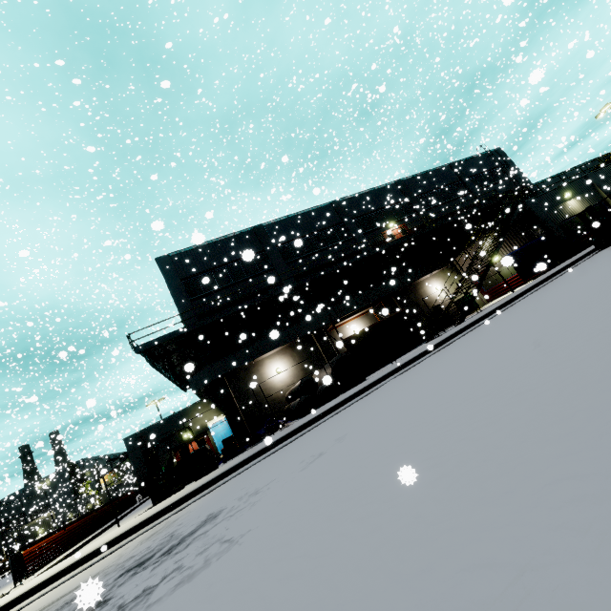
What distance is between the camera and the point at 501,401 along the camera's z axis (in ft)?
9.98

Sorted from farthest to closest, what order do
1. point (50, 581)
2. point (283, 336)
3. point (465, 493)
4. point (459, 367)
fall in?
point (283, 336)
point (50, 581)
point (459, 367)
point (465, 493)

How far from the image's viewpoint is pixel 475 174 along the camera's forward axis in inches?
1366

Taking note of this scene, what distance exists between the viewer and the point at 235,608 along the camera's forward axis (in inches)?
81.0

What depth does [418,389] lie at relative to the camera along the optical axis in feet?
20.1

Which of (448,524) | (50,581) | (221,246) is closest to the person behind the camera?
(448,524)

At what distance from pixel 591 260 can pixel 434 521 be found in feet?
56.2

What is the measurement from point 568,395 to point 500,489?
1.20 m

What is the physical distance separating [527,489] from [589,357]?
2.03 m

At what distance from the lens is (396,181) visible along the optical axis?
3138 centimetres

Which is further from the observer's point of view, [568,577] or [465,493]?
[465,493]

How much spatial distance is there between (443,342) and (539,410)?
34.4 ft

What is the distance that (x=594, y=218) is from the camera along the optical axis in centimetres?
1533

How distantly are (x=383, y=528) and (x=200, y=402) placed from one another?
2823cm

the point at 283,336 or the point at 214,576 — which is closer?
the point at 214,576

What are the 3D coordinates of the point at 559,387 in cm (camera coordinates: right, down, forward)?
(218, 70, 262)

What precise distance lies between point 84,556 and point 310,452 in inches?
274

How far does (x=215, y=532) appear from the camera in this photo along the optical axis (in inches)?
165

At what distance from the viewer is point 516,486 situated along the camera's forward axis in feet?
5.58

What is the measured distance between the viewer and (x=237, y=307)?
19.7m

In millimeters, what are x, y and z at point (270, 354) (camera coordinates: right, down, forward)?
(-2536, 3578, 22234)

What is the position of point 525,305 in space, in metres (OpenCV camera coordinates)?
(7.45, 0.02, 10.34)
